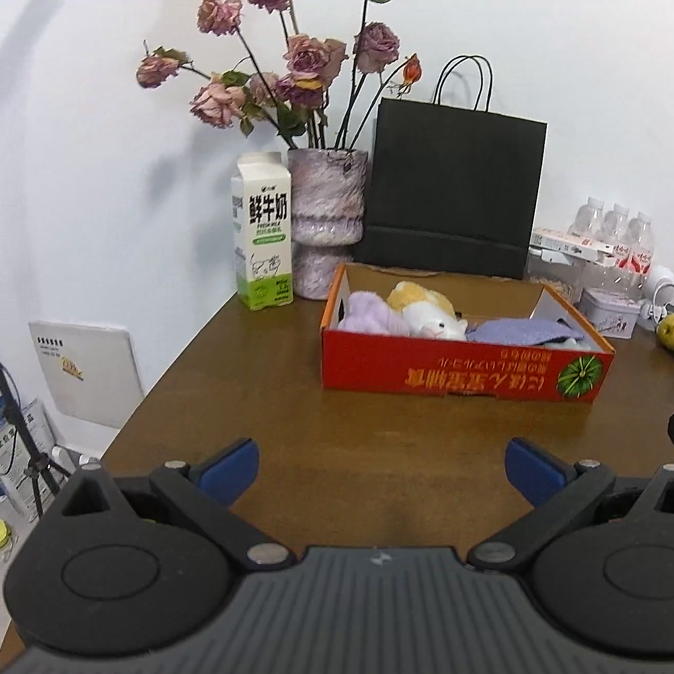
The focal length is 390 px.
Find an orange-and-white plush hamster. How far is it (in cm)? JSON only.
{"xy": [429, 312], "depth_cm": 41.7}
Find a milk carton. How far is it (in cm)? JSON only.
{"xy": [261, 183], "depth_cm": 47.8}
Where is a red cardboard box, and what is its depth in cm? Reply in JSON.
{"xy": [382, 363], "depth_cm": 38.0}
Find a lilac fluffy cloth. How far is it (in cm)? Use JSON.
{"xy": [368, 312], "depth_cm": 37.6}
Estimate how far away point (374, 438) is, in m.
0.34
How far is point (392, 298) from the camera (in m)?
0.45
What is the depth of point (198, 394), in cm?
36.9
